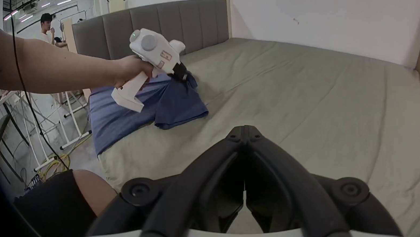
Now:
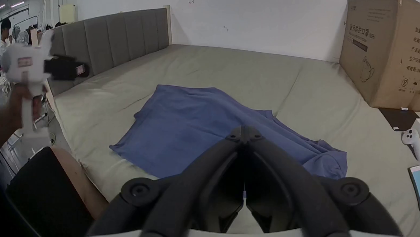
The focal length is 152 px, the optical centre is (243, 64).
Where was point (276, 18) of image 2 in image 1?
[354, 11]
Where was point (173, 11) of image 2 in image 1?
[234, 2]
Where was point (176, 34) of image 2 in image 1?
[236, 27]
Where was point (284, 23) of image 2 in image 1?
[363, 17]
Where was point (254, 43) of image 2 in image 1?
[328, 40]
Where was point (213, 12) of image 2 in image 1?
[280, 2]
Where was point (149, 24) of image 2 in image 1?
[207, 14]
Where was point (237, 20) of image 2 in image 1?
[309, 12]
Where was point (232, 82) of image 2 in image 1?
[319, 90]
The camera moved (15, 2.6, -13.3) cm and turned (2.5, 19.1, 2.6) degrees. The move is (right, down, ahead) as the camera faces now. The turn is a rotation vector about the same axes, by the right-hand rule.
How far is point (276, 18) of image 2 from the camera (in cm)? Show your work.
Same point in image 1: (354, 11)
Lens distortion: too large to triangulate
Estimated depth ≈ 109.5 cm
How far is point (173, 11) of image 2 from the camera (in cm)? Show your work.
Same point in image 1: (234, 2)
Lens distortion: too large to triangulate
Estimated depth ≈ 131.2 cm
